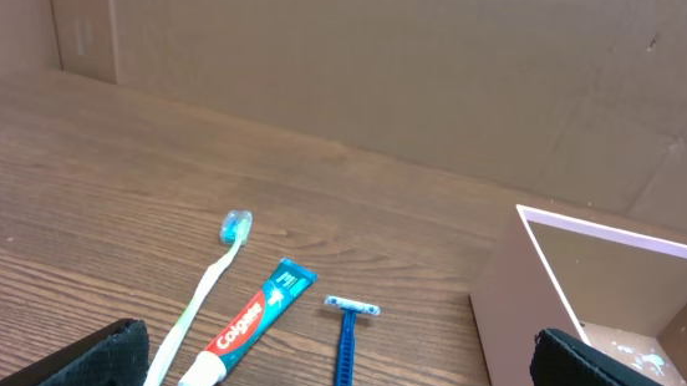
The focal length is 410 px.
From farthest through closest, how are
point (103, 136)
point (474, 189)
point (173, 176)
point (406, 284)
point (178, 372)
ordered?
point (474, 189)
point (103, 136)
point (173, 176)
point (406, 284)
point (178, 372)

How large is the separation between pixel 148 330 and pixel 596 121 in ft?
1.93

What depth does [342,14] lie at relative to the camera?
534mm

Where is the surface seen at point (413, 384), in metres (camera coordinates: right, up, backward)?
(0.050, -0.136, -0.285)

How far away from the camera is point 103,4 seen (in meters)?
0.57

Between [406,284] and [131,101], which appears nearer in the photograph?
[406,284]

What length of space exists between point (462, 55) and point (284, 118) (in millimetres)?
269

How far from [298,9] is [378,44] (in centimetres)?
11.7

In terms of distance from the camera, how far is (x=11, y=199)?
0.36m

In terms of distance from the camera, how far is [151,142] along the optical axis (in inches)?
19.81

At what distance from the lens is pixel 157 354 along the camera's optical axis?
0.828 feet

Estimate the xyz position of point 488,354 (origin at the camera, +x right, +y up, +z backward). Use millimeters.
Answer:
(111, -124, -308)

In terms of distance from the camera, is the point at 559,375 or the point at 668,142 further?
the point at 668,142

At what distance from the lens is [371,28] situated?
0.54 m

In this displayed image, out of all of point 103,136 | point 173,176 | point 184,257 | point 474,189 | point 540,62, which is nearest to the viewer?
point 184,257

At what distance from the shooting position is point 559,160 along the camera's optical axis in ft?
1.93

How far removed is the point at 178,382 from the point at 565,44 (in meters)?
0.56

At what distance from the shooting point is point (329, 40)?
1.811 feet

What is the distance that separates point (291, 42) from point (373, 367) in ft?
1.45

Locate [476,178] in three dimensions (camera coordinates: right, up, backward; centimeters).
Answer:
(20.1, 2.2, -61.8)

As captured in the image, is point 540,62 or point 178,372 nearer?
point 178,372

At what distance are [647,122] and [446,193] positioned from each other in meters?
0.29

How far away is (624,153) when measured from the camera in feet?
1.87
